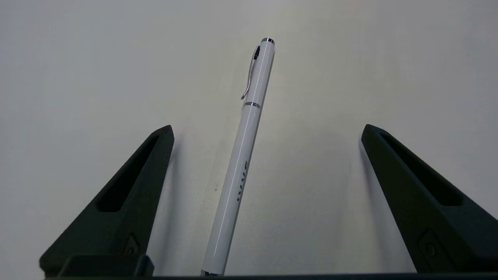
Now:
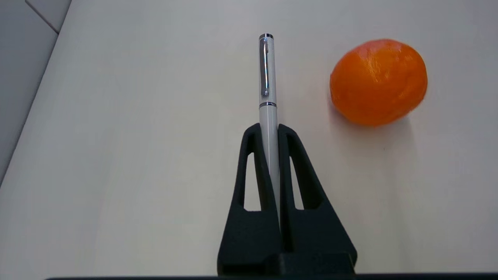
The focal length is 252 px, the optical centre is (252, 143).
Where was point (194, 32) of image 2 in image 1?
out of view
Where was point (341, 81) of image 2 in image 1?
out of view
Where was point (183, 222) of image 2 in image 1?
out of view
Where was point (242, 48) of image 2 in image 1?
out of view
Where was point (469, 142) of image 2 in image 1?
out of view
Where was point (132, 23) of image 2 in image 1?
out of view
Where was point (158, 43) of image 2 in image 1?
out of view
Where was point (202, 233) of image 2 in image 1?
out of view
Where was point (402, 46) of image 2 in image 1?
out of view
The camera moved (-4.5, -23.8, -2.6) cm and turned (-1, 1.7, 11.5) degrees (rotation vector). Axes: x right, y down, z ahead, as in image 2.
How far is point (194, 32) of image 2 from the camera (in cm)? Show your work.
Match in image 1: out of view, so can't triangulate
Depth by eye: about 31.3 cm
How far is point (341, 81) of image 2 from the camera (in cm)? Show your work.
Match in image 1: out of view, so can't triangulate
Depth by eye: about 20.8 cm
